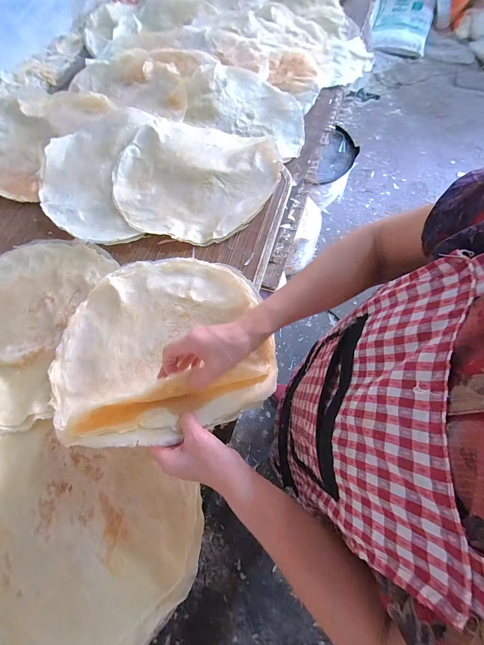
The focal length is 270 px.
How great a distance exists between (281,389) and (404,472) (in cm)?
100.7

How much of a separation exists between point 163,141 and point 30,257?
37.4cm

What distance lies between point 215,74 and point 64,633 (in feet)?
3.529

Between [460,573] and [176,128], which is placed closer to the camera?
[460,573]

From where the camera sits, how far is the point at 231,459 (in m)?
0.304

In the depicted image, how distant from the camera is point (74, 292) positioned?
516 mm

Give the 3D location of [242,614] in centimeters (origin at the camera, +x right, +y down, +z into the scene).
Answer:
(0.1, 101.4, 94.4)

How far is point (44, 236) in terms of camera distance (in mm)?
559

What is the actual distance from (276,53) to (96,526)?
3.729 ft

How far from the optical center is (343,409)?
0.261 m

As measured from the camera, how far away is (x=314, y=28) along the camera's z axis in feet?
2.596

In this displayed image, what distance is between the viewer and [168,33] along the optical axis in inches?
31.02

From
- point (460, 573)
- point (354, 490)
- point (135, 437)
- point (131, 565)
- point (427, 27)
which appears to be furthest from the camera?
point (427, 27)

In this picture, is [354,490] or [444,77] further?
[444,77]

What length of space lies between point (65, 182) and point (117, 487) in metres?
0.606

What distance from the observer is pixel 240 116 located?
68.7 cm

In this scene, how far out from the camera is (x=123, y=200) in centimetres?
56.9

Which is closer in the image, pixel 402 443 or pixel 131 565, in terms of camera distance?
pixel 402 443

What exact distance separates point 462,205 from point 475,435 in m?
0.199

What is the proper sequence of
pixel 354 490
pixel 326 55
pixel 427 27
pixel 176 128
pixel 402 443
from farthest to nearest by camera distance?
1. pixel 427 27
2. pixel 326 55
3. pixel 176 128
4. pixel 354 490
5. pixel 402 443

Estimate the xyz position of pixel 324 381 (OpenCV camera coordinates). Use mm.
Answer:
(97, 69, 320)

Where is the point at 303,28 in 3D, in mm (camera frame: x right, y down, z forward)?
(178, -855, 793)

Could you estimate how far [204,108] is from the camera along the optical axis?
0.667 m
